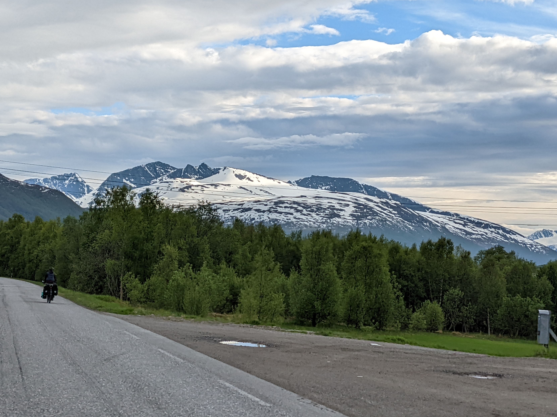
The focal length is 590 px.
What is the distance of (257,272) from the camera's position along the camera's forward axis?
55.7m

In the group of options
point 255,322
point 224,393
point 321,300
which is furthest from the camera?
point 321,300

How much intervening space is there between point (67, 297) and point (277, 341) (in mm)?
30185

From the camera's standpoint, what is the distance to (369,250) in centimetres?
7337

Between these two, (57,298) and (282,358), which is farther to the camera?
(57,298)

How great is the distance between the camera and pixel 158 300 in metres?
53.7

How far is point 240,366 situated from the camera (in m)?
14.8

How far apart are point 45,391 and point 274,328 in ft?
73.6

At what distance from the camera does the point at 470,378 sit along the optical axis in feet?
49.8

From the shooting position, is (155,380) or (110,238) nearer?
(155,380)

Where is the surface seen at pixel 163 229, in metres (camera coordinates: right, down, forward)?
(-14.27, 2.68, 72.41)

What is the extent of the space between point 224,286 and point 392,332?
899 inches

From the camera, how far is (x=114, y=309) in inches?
1441

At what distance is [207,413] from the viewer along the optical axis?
8967 mm

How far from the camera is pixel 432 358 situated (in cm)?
1978

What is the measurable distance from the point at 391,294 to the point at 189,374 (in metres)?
61.2

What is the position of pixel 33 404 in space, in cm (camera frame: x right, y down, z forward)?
(-385, 310, 906)

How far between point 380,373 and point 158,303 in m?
40.9

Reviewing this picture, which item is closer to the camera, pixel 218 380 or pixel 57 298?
pixel 218 380

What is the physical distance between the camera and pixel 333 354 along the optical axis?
62.5 ft

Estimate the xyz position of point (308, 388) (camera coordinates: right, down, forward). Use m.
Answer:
(0.61, 3.74, 12.07)

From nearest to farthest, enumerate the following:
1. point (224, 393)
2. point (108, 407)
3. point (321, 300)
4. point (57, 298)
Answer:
1. point (108, 407)
2. point (224, 393)
3. point (57, 298)
4. point (321, 300)

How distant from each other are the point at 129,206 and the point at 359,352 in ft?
188
